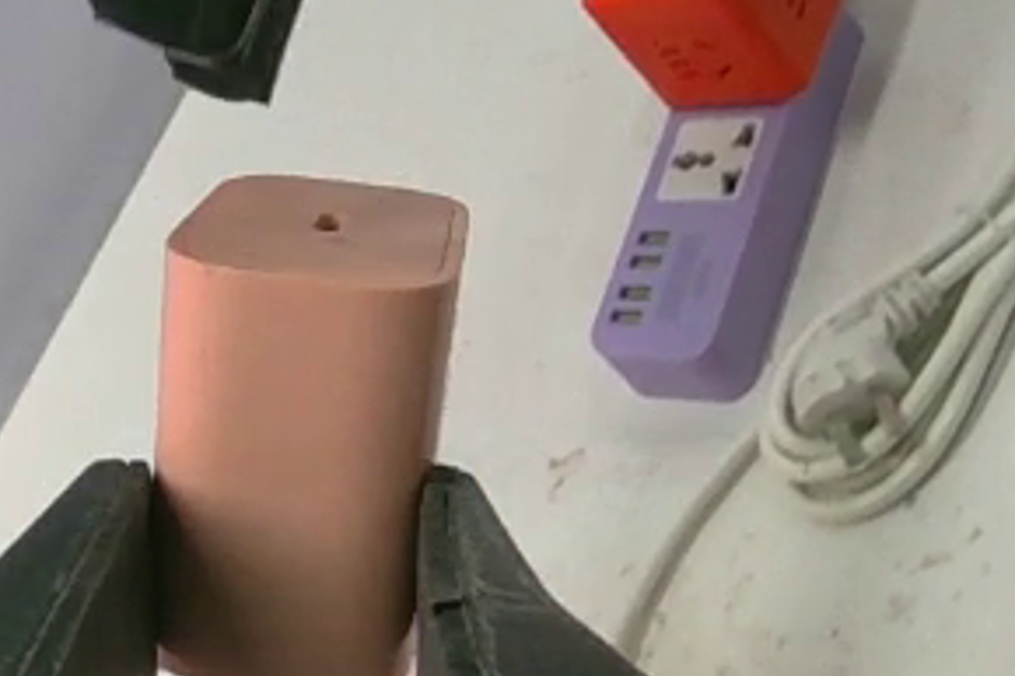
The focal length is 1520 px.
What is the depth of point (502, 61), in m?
0.680
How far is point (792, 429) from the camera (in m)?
0.466
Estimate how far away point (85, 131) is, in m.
0.862
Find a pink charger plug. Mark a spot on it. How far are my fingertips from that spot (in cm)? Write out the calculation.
Where the fingertips would meet: pixel (289, 499), depth ≈ 14.9 cm
Pink charger plug: pixel (309, 397), depth ≈ 13.1 cm
Ahead = object depth − fingertip depth = 13.1 − 14.9 = -1.8 cm
Right of the fingertips ≈ 0.2 cm
Down from the fingertips ≈ -1.1 cm
Straight-line distance = √(ahead² + right² + down²) = √((-1.8)² + 0.2² + (-1.1)²) = 2.1 cm
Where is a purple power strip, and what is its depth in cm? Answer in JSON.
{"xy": [715, 211], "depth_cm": 51.5}
